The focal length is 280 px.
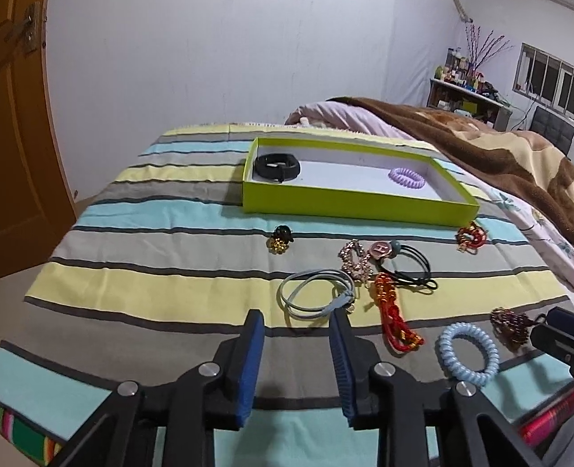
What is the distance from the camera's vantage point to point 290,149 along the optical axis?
0.386m

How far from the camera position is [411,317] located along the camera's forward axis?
0.184 metres

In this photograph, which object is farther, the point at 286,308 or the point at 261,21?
the point at 261,21

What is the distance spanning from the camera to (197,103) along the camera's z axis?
119.9 centimetres

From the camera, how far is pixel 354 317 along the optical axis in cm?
18.5

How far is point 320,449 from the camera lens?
109mm

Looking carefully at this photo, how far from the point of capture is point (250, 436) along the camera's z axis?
4.45 inches

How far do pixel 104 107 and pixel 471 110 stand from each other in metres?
2.751

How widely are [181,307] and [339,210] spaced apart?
0.578 ft

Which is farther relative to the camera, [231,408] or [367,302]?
[367,302]

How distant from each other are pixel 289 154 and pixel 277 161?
27mm

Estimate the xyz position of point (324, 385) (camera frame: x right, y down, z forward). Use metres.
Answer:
(0.022, 0.088, 0.141)

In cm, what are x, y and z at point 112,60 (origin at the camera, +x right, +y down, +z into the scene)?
(-76.9, -76.9, 84.5)

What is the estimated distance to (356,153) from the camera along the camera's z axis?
0.392 metres

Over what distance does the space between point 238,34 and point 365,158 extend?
3.818ft

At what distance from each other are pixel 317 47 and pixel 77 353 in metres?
1.697

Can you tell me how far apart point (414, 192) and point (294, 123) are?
611mm

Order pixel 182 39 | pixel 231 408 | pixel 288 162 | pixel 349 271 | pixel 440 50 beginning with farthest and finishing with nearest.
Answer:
pixel 440 50, pixel 182 39, pixel 288 162, pixel 349 271, pixel 231 408

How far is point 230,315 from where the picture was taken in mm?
179

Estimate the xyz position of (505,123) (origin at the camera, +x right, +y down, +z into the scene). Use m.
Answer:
(1.965, -1.030, 1.760)

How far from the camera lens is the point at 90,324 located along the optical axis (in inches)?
6.06

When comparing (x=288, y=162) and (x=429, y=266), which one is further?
(x=288, y=162)

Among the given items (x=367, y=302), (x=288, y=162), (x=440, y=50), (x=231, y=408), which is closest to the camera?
(x=231, y=408)
